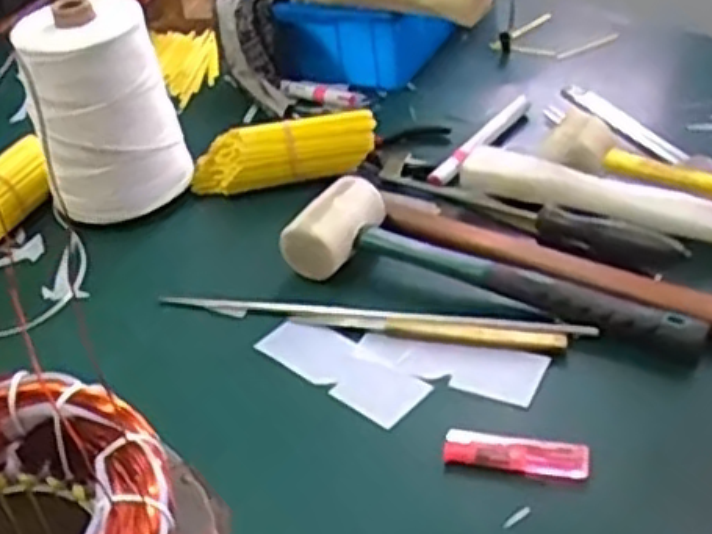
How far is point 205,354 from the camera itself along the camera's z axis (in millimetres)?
623

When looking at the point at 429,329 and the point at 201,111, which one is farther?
the point at 201,111

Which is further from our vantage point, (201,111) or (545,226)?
(201,111)

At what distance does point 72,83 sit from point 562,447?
433 mm

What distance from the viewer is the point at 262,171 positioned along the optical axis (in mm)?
751

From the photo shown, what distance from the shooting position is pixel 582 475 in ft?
1.664

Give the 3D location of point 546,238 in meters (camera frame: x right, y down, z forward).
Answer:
(0.138, -0.020, 0.668)

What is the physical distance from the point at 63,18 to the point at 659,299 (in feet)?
1.558

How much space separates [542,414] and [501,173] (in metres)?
0.212

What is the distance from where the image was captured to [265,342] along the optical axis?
623mm

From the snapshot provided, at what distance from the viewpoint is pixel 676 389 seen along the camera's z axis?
56.0 centimetres

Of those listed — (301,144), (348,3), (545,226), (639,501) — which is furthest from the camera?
(348,3)

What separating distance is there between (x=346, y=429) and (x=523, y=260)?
0.177 metres

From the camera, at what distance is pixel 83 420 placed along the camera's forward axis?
1.014ft

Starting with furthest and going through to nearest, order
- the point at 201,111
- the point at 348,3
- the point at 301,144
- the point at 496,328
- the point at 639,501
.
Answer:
the point at 201,111 → the point at 348,3 → the point at 301,144 → the point at 496,328 → the point at 639,501

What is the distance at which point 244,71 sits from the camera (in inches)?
35.39

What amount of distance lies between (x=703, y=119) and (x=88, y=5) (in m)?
0.544

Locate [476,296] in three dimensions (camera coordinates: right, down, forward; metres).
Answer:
(0.082, 0.020, 0.628)

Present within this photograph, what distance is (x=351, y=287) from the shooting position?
2.177 feet

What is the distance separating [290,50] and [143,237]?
30.8 centimetres

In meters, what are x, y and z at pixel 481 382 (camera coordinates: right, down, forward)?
(0.077, 0.072, 0.573)

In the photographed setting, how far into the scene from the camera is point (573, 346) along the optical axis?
593 millimetres
